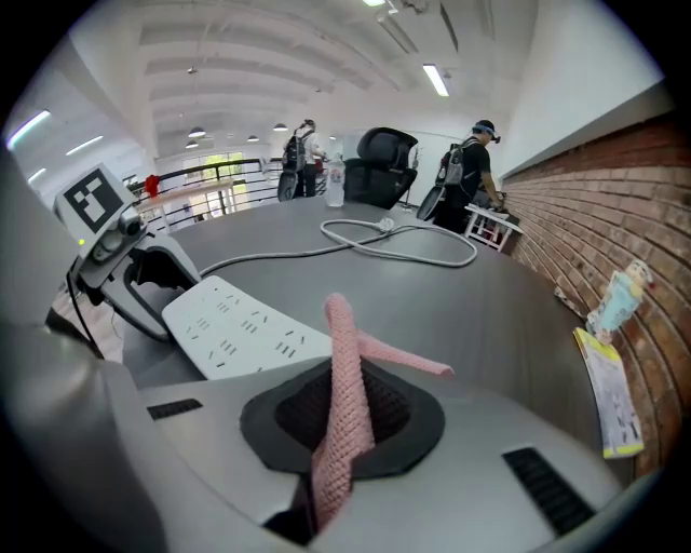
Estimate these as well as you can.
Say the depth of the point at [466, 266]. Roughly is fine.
324 millimeters.
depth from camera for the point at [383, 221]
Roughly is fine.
395 millimeters.
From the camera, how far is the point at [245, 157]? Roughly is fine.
3840 millimeters.
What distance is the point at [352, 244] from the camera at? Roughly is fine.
328 millimeters.
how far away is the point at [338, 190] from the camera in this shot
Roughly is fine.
571 millimeters.
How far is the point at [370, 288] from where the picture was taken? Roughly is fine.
233 millimeters.
